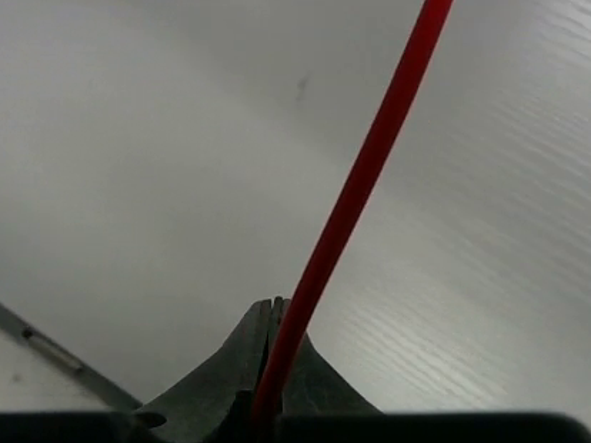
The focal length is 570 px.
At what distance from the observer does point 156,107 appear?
0.27 meters

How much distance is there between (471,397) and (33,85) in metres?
0.26

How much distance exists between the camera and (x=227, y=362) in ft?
0.32

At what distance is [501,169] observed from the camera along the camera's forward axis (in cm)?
23.3

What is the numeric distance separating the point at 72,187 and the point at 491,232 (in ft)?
0.67

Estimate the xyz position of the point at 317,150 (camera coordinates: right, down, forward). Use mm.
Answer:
(10, -31, 252)

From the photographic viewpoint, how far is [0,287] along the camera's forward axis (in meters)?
0.31

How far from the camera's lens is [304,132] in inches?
9.92

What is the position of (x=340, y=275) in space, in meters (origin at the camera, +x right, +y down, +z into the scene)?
(0.021, 0.025, 0.259)

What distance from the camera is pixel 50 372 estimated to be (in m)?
0.31

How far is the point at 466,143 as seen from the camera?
235mm

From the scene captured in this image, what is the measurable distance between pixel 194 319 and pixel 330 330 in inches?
2.73

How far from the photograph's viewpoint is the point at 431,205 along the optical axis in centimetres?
24.3

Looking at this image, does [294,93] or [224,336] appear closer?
[294,93]

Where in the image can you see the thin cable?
(384, 127)

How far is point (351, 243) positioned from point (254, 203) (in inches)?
1.92

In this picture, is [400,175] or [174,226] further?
[174,226]

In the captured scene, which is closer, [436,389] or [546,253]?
[546,253]
